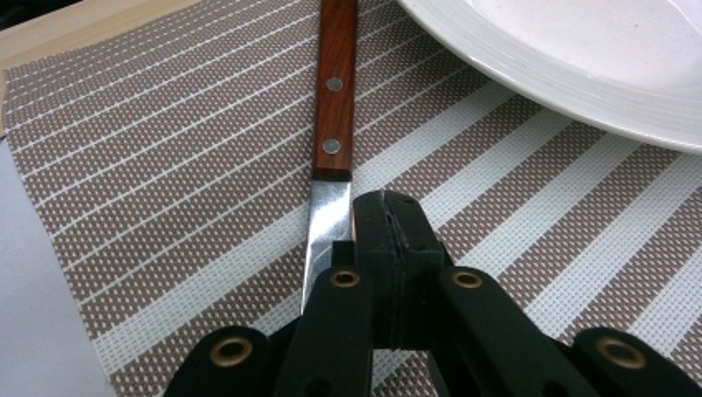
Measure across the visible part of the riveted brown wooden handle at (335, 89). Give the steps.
Actual size: about 1.3 cm
Opposite edges: (317, 89), (354, 90)
Size in pixels = sqrt((354 - 317)^2 + (90 - 89)^2) = 37 px
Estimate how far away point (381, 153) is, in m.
0.129
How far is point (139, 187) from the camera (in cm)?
12.1
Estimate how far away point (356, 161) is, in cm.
12.7
